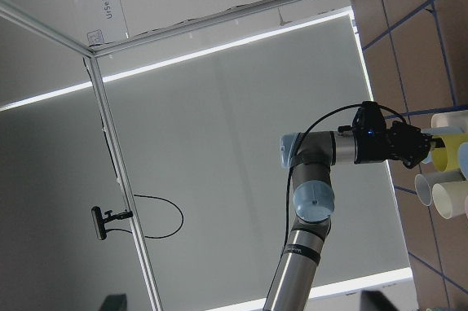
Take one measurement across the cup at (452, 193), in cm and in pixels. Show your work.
Physical size ~ 7.2 cm
Endpoints: (451, 181), (455, 216)
Size in the image = sqrt((455 - 451)**2 + (216 - 181)**2) = 35 px
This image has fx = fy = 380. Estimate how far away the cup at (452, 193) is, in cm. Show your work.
Depth = focal length * physical size / size in the image = 380 * 7.2 / 35 = 78.2 cm
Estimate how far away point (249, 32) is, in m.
2.47
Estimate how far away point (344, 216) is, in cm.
248.0
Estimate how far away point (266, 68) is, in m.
2.49
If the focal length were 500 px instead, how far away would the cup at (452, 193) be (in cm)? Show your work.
Depth = focal length * physical size / size in the image = 500 * 7.2 / 35 = 102.9 cm
